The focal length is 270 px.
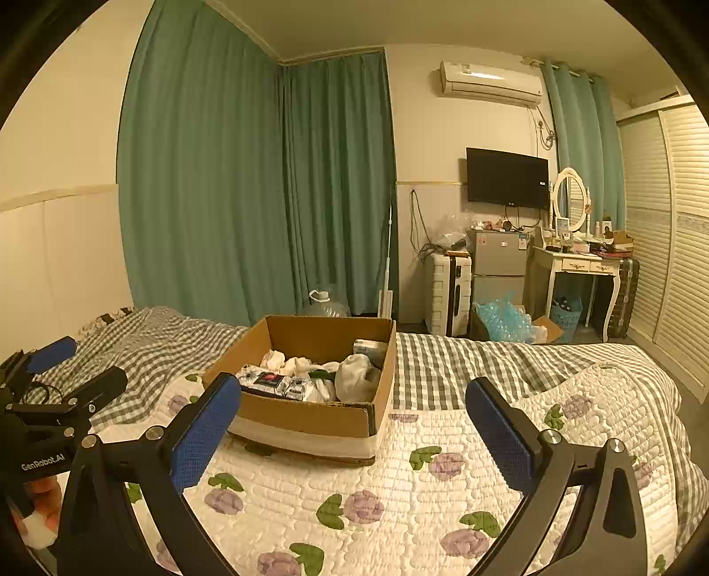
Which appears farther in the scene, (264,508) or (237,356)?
(237,356)

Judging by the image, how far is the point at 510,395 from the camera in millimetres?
365

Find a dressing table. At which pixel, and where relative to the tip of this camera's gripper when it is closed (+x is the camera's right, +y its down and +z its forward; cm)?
[576,266], offset (158.3, -25.5, 131.8)

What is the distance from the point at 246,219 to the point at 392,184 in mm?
1142

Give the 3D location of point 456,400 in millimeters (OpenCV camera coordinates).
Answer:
(158, 158, 377)

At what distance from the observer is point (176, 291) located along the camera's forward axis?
1.101 metres

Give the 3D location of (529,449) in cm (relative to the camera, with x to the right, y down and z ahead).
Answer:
(5.1, 4.4, 5.7)

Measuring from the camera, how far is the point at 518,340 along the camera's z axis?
1.305m

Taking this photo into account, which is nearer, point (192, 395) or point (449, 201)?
point (192, 395)

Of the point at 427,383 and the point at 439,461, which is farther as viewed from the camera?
the point at 427,383

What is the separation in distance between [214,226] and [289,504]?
1.443 metres

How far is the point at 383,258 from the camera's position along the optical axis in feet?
7.192

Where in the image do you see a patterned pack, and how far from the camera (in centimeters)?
(270, 381), 31.5 centimeters

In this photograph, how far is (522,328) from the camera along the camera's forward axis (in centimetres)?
130.7

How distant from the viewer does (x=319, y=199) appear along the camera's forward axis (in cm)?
216.4

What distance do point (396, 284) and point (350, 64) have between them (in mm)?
2023

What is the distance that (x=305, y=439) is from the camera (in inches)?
10.93

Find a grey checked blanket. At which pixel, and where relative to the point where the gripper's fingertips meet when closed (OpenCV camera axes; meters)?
(443, 368), offset (0.159, 0.088, 0.323)

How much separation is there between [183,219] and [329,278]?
55.57 inches

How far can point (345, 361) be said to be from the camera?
38.5 centimetres
